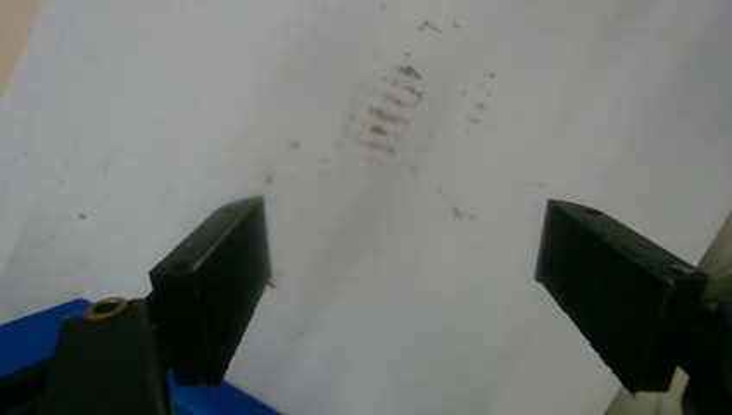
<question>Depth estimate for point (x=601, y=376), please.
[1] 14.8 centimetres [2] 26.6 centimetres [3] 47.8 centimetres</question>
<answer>2</answer>
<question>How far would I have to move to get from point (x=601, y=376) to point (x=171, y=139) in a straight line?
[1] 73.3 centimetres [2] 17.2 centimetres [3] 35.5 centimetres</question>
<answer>3</answer>
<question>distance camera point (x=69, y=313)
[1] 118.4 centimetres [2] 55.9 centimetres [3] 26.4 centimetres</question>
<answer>3</answer>
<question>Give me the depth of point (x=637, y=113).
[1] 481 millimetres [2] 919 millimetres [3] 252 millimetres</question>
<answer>3</answer>
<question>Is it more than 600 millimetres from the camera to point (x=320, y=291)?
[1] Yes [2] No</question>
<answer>2</answer>
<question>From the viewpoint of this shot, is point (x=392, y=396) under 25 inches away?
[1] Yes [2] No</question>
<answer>1</answer>
